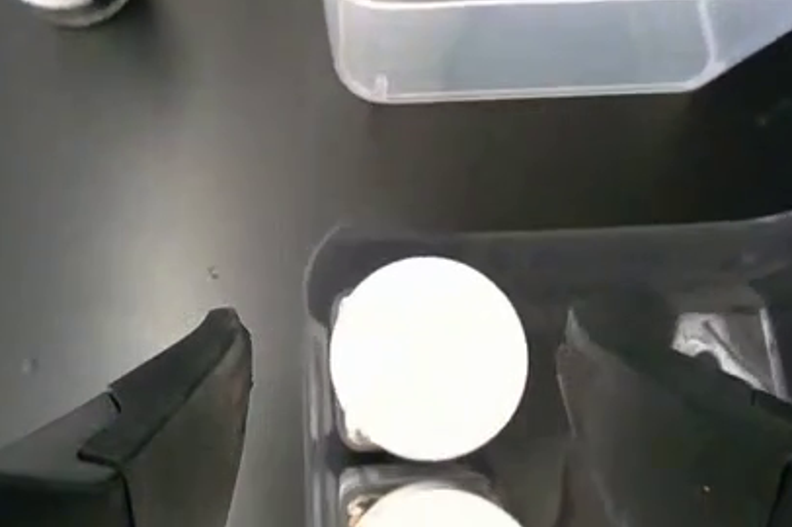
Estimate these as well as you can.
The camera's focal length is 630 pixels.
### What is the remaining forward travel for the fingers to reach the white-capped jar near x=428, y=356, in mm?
About 29 millimetres

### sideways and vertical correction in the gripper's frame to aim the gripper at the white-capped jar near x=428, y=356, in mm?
Right 9 millimetres / down 20 millimetres

